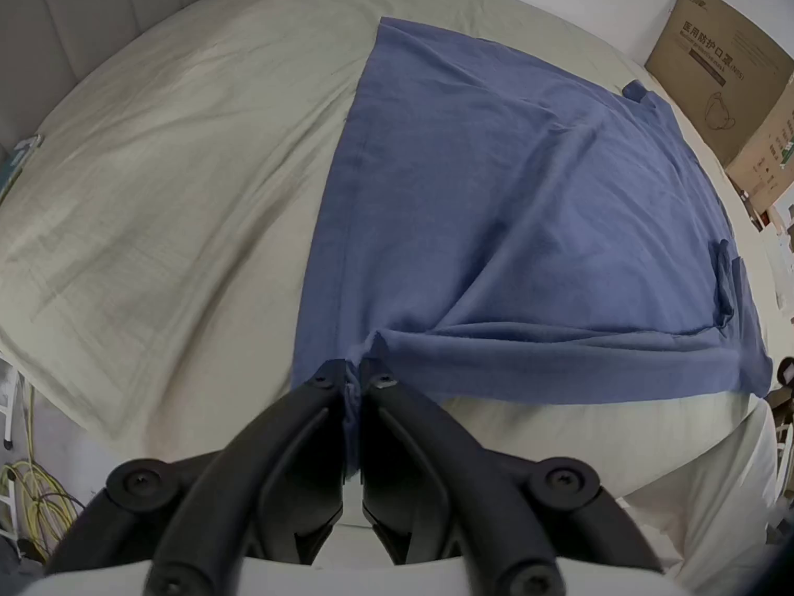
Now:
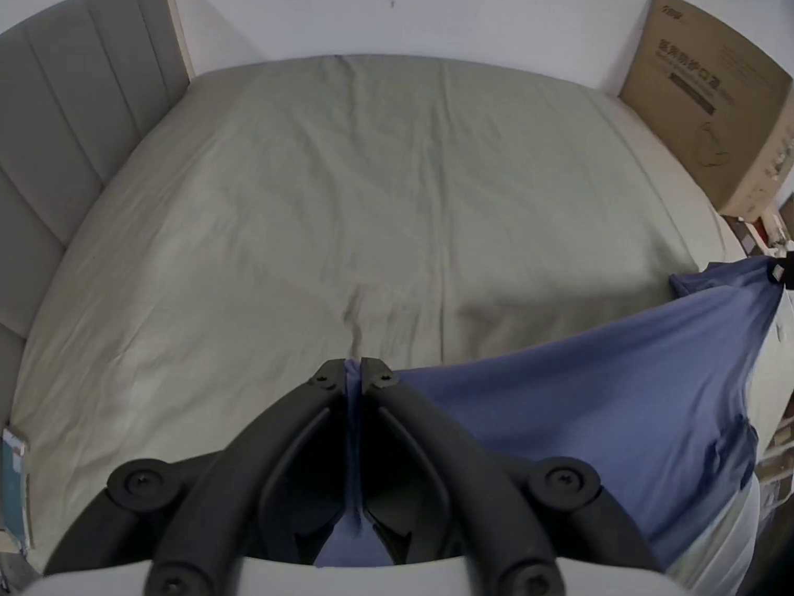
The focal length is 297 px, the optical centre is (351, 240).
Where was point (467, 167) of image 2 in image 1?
[495, 26]
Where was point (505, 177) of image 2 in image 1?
[525, 40]
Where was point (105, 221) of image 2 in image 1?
[185, 16]
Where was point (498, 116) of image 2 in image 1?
[525, 21]
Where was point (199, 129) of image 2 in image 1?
out of view
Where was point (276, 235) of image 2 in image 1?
[342, 15]
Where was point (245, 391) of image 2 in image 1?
[304, 63]
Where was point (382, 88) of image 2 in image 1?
out of view
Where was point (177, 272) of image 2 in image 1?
[256, 24]
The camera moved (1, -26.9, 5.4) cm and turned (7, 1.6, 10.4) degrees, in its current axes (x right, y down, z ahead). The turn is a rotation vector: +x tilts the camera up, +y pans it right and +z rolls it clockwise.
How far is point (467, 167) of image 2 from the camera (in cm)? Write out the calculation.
Match in image 1: (495, 26)
Lens distortion: too large to triangulate
Estimated depth: about 40.7 cm
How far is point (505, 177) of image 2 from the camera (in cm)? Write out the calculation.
Match in image 1: (525, 40)
Lens distortion: too large to triangulate
Estimated depth: about 39.6 cm
